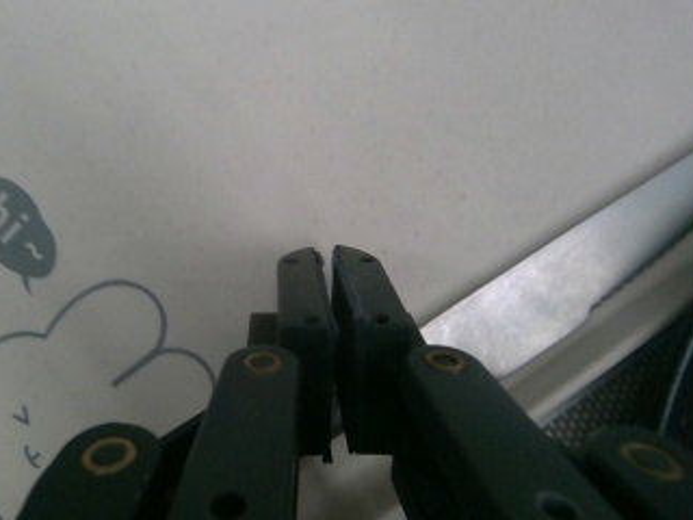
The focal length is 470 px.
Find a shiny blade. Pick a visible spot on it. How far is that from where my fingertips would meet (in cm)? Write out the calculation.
Where the fingertips would meet: pixel (318, 287), depth: about 11.2 cm
Shiny blade: pixel (531, 306), depth: about 11.4 cm
Forward = object depth - fingertip depth = 11.4 - 11.2 = 0.2 cm
Right of the fingertips: about 5.2 cm
Down from the fingertips: about 0.5 cm
Straight-line distance = sqrt(forward^2 + right^2 + down^2) = sqrt(0.2^2 + 5.2^2 + 0.5^2) = 5.2 cm
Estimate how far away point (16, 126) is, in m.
0.128
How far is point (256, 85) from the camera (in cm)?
12.3
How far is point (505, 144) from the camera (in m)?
0.117
